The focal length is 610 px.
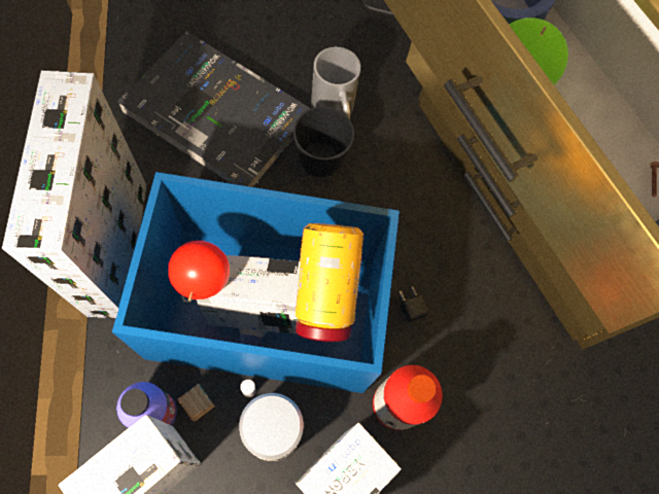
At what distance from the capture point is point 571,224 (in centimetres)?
55.7

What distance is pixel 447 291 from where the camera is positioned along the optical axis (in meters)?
0.899

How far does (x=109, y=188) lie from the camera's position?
74.4 cm

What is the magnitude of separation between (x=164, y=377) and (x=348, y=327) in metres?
0.288

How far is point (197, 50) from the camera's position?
0.982 metres

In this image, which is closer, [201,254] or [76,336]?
[201,254]

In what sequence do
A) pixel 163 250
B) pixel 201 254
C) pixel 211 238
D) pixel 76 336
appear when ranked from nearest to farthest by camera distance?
pixel 201 254
pixel 163 250
pixel 211 238
pixel 76 336

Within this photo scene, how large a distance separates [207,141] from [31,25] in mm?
1025

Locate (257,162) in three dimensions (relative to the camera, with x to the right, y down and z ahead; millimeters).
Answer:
(-107, -127, 920)

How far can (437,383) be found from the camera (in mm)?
732

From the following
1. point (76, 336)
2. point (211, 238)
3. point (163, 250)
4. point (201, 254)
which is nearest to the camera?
point (201, 254)

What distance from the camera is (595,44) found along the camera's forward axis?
67.5 centimetres

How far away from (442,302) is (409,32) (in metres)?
0.391

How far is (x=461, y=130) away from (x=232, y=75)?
390 mm

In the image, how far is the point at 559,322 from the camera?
0.894 meters

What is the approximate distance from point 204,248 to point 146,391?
183 millimetres

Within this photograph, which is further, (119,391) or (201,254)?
(119,391)

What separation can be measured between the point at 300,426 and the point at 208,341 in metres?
0.148

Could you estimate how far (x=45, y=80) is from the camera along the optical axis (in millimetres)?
660

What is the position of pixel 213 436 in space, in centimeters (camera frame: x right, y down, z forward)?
(-15.2, 24.9, 80.7)

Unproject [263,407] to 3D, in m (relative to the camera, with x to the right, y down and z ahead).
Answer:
(-0.078, 0.187, 0.718)

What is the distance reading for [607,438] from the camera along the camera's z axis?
33.10 inches
